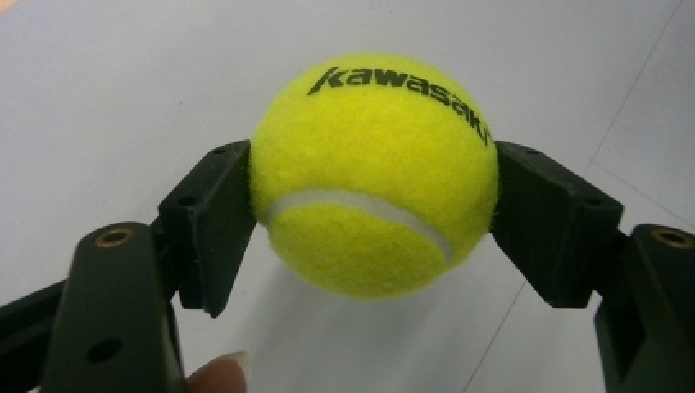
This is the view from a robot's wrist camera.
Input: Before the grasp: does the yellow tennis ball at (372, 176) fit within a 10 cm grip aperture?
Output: yes
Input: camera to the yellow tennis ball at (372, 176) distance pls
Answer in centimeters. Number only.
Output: 8.1
